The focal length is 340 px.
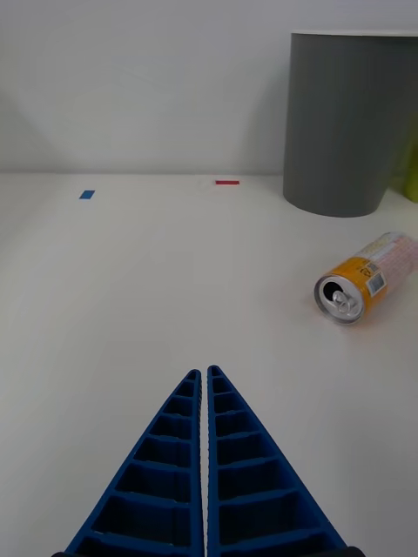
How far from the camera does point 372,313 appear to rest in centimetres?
34.4

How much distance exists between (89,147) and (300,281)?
48.5cm

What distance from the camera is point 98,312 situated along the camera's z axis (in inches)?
13.48

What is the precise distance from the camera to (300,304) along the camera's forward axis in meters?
0.356

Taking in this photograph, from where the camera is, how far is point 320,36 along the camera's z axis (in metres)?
0.394

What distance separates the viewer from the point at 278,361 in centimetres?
29.4

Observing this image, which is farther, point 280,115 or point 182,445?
point 280,115

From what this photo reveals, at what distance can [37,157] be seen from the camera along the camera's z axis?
0.651 metres

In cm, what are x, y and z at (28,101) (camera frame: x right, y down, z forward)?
(-31.6, -31.5, 59.6)

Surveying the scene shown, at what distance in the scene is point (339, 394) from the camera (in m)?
0.268

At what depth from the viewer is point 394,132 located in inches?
17.46

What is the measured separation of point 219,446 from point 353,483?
167 mm

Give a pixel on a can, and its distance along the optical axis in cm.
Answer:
[360,279], 30.8 cm

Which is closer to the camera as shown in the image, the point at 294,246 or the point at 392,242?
the point at 392,242

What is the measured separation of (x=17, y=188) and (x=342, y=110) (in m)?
0.537

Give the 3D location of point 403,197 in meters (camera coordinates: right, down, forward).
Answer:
(0.343, -0.146, 0.595)

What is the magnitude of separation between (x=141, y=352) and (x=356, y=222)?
37.9 cm

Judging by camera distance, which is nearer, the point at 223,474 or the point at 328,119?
the point at 223,474
